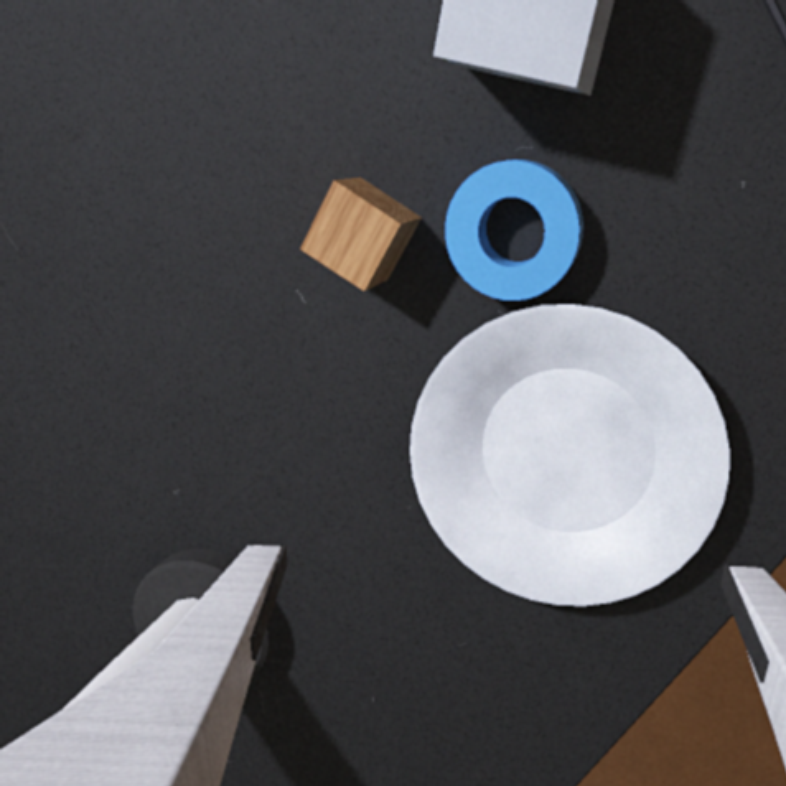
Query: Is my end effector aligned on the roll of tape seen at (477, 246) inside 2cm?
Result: Yes
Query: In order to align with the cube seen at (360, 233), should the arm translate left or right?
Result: Left
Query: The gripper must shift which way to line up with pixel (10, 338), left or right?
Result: Left
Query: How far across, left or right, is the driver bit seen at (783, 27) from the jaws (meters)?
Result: 0.122m to the right
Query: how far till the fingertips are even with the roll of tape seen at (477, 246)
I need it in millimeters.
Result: 270mm
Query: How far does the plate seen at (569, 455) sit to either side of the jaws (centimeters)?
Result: 4.2cm to the right
